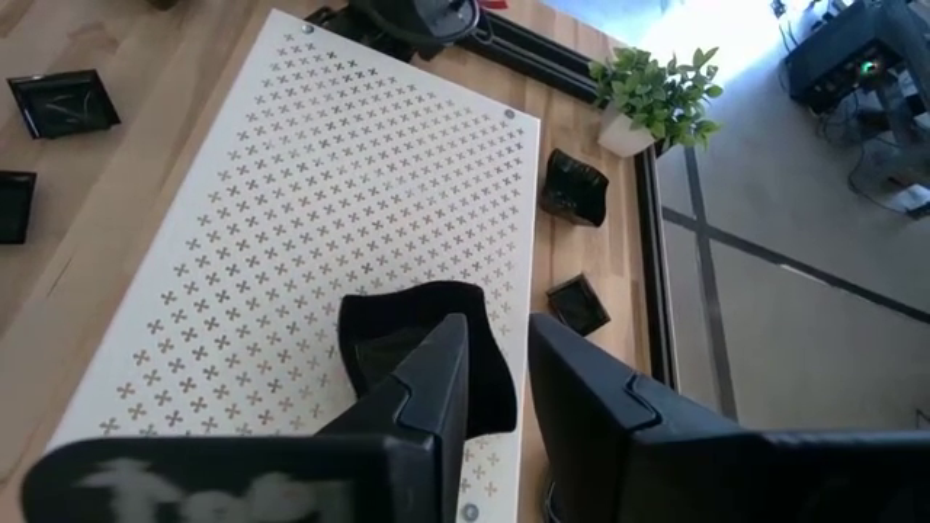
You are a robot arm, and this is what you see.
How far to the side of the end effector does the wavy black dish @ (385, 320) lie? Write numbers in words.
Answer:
Five centimetres to the left
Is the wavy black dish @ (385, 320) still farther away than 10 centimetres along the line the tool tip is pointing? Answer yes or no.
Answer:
Yes
